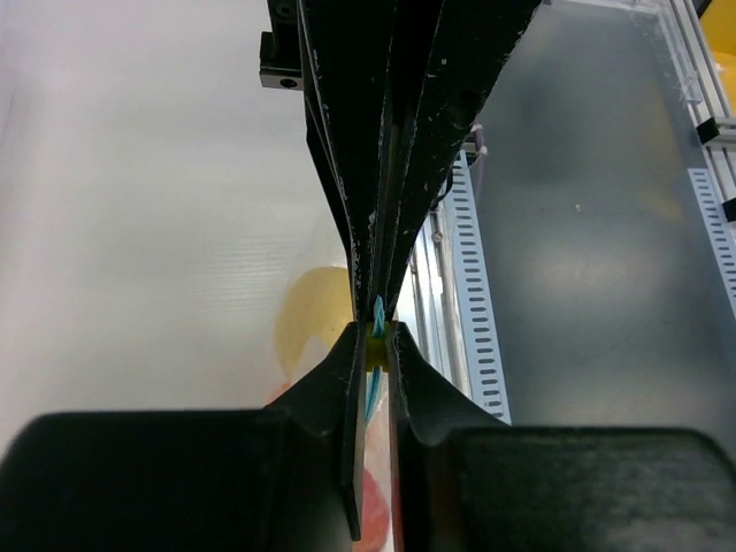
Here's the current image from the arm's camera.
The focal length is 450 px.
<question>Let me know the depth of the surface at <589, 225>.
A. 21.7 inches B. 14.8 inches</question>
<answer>A</answer>
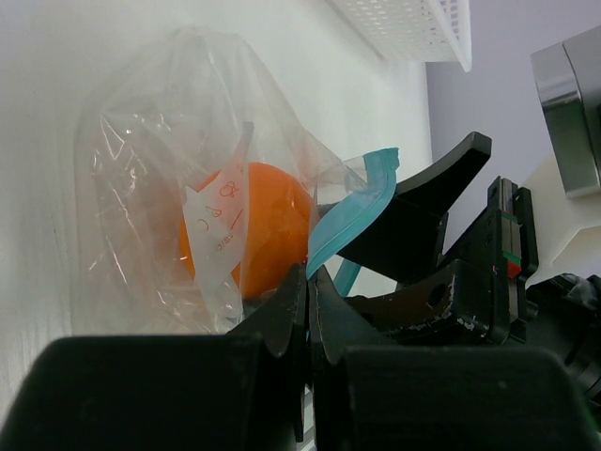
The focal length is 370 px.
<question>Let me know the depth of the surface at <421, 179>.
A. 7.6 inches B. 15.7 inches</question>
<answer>A</answer>
